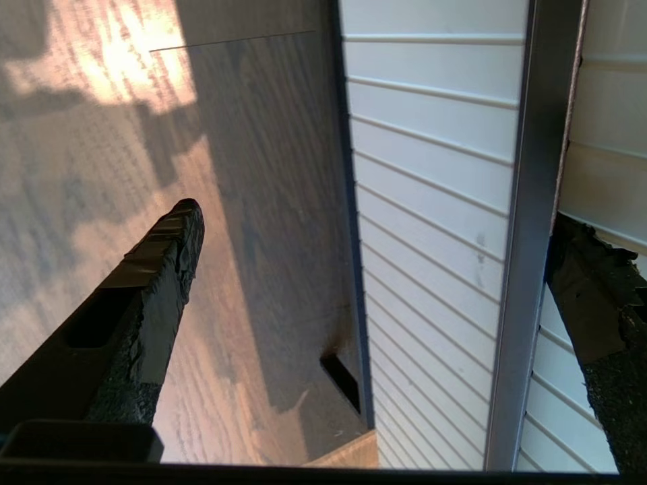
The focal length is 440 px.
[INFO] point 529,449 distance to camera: 7in
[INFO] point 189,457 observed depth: 18in
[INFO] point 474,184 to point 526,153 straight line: 1in
